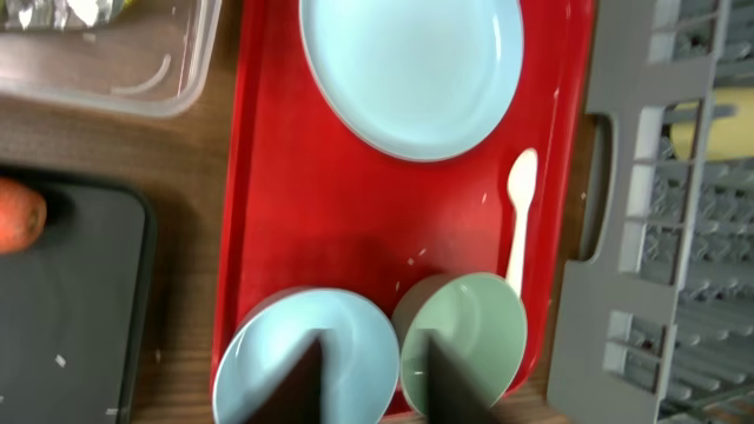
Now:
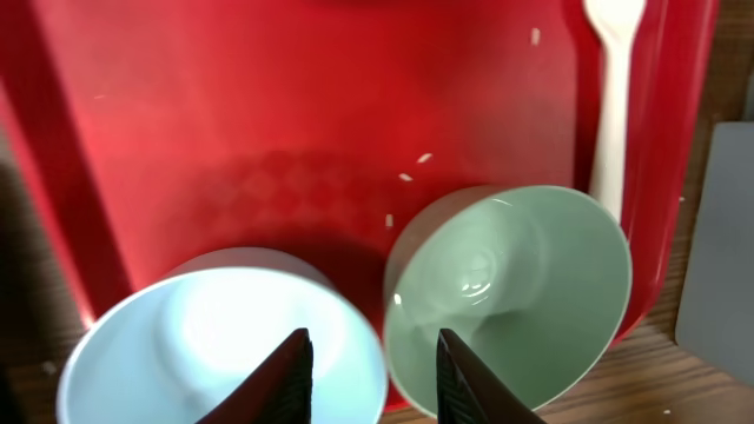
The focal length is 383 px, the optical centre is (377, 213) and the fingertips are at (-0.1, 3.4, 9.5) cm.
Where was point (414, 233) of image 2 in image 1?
[416, 293]
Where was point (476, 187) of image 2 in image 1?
[447, 274]
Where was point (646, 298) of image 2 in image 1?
[531, 358]
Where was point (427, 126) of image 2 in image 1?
[425, 234]
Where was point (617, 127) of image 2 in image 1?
[520, 253]
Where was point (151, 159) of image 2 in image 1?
[280, 225]
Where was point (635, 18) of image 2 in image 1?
[529, 199]
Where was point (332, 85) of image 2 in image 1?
[383, 204]
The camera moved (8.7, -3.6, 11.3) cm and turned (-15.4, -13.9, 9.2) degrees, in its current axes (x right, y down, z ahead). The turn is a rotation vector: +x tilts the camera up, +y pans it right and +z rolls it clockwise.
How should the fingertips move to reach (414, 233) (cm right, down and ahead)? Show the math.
Same point in image 1: (416, 293)
Lens distortion: small
With the camera's turn undone = (416, 293) rotated by (15.4, 13.9, -9.2) degrees = (517, 175)
Shift in x = 517 - 414 = 103 px
Pixels from centre = 517 - 377 = 140 px
Depth = (focal length * move right - pixels from centre * move ahead) / shift = (383 * 8.7 - 140 * 11.3) / 103 = (3332.1 - 1582) / 103 = 1750.1 / 103 = 17.0 cm
Right of the camera = (x - centre x) * depth / focal length = (414 - 377) * 17.0 / 383 = 1.6 cm
Down from the camera = (y - centre y) * depth / focal length = (233 - 213) * 17.0 / 383 = 0.9 cm
Offset = (right, down, depth) - fingertips = (1.6, 0.9, 17.0) - (-0.1, 3.4, 9.5) = (1.7, -2.5, 7.5) cm
Between the fingers? no
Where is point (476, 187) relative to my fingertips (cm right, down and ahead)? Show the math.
Same point in image 1: (447, 274)
Lens distortion: small
With the camera's turn undone = (447, 274) rotated by (15.4, 13.9, -9.2) degrees = (551, 150)
Shift in x = 551 - 476 = 75 px
Pixels from centre = 551 - 377 = 174 px
Depth = (focal length * move right - pixels from centre * move ahead) / shift = (383 * 8.7 - 174 * 11.3) / 75 = (3332.1 - 1966.2) / 75 = 1365.9 / 75 = 18.2 cm
Right of the camera = (x - centre x) * depth / focal length = (476 - 377) * 18.2 / 383 = 4.7 cm
Down from the camera = (y - centre y) * depth / focal length = (187 - 213) * 18.2 / 383 = -1.2 cm
Offset = (right, down, depth) - fingertips = (4.7, -1.2, 18.2) - (-0.1, 3.4, 9.5) = (4.8, -4.6, 8.7) cm
Between the fingers? no
